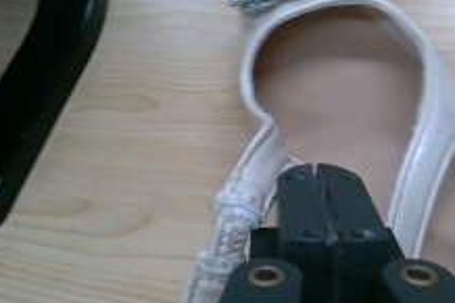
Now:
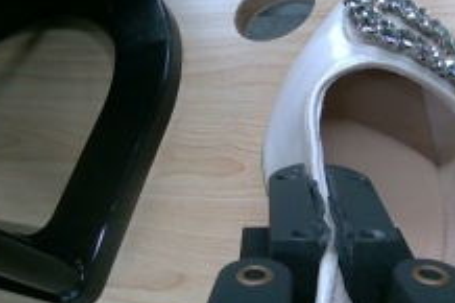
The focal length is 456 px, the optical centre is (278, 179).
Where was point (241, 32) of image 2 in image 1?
out of view
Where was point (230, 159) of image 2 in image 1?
[145, 97]
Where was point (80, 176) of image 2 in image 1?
out of view
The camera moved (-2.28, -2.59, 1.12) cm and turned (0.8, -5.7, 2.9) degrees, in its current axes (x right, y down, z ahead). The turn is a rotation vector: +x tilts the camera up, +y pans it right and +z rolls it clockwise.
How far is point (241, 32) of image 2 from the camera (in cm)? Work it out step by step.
Match in image 1: out of view, so can't triangulate
Estimated depth ≈ 27.1 cm
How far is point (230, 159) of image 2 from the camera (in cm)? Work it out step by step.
Match in image 1: (145, 97)
Lens distortion: small
With the camera's turn undone = (145, 97) rotated by (-0.8, 5.7, -2.9) degrees = (190, 111)
Parallax in y = 111 - 159 = -48 px
Pixels from centre = 111 - 179 = -68 px
Depth = (focal length · move down - pixels from centre · move ahead) / parallax = (456 · (-2.59) - (-68) · 1.12) / (-48) = (-1181.04 - (-76.16)) / (-48) = -1104.88 / (-48) = 23.0 cm
